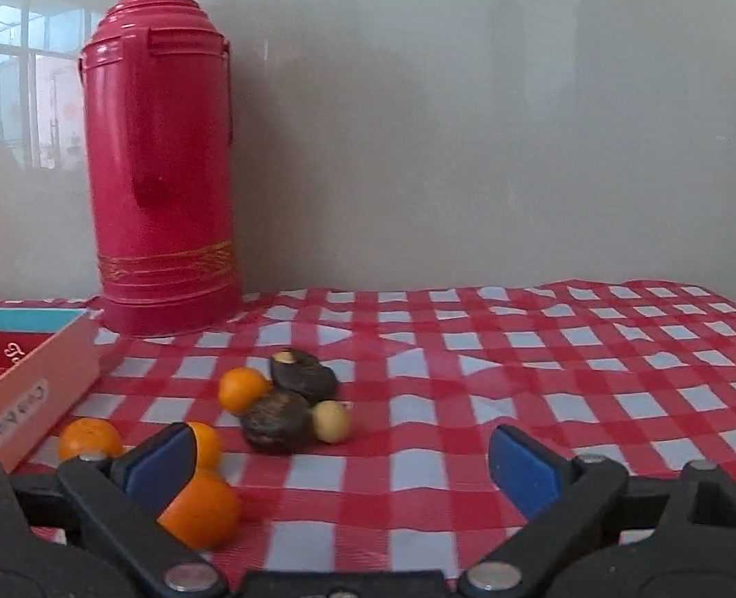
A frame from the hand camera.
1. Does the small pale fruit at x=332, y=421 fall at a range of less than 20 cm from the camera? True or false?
False.
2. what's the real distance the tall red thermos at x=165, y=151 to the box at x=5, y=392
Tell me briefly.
Close to 24.1 cm.
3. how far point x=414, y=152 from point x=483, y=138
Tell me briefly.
7.9 cm or so.
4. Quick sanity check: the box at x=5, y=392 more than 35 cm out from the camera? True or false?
False.
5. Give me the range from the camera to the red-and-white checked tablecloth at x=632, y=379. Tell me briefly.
Somewhere near 34.7 cm.
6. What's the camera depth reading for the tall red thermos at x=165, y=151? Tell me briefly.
39.7 cm from the camera.
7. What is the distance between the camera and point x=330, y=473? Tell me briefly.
26.1 cm, roughly.
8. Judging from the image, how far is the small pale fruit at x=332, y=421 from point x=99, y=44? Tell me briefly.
roughly 38.0 cm
